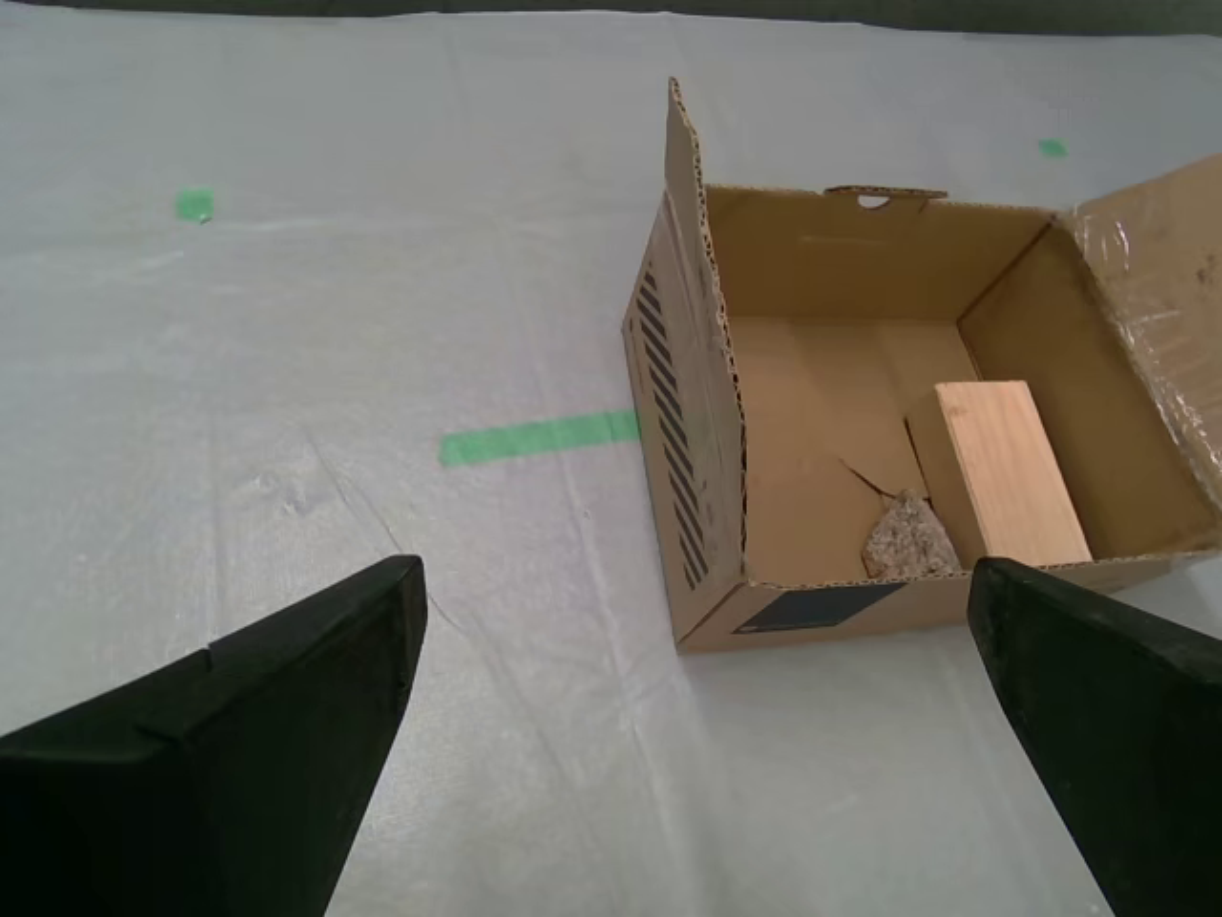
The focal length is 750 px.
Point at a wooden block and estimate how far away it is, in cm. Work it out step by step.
Pixel: (995, 482)
Endpoints: (931, 503), (1055, 457)
Size in pixels = sqrt((1055 - 931)^2 + (503 - 457)^2) = 132 px
Physical size ≈ 6.8 cm
Depth = focal length * physical size / size in pixels = 750 * 6.8 / 132 = 38.6 cm
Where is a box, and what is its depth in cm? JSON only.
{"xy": [795, 316], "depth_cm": 46.6}
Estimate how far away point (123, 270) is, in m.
0.400
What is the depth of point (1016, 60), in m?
0.680
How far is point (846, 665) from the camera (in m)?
0.379
